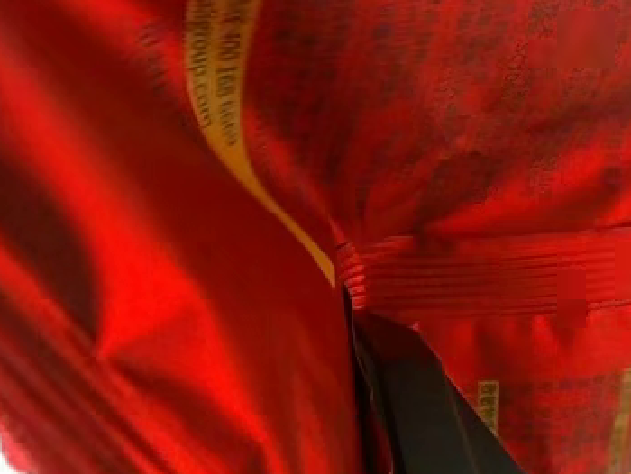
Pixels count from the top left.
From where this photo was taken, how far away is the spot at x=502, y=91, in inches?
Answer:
3.8
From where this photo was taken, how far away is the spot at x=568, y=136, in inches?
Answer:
4.2
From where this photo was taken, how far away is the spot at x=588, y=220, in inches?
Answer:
4.4
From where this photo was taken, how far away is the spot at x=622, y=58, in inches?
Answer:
4.1
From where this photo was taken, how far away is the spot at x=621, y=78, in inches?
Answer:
4.2
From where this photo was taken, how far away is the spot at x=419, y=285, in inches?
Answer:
4.2
